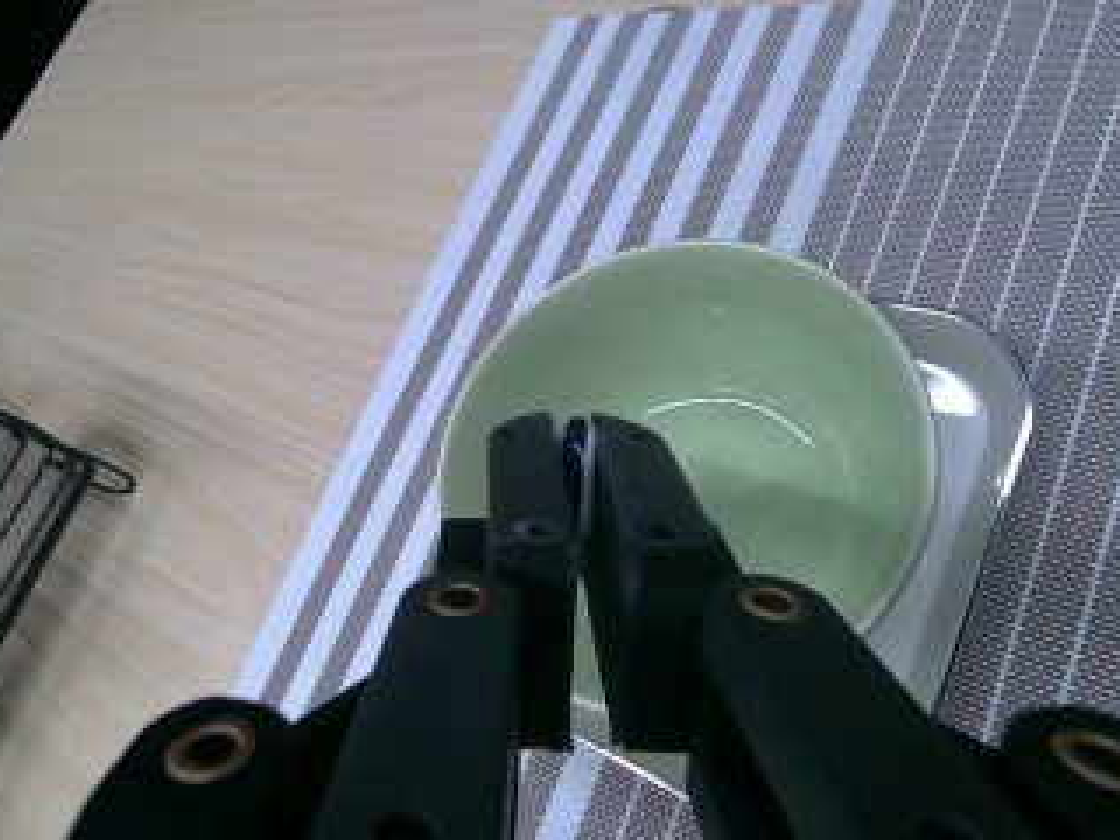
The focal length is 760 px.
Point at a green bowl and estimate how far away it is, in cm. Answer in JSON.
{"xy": [708, 341], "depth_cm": 22.1}
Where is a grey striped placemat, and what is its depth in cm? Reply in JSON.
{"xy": [971, 148], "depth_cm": 25.0}
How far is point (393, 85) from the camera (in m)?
0.41
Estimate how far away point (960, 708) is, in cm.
19.6
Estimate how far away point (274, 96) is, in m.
0.46
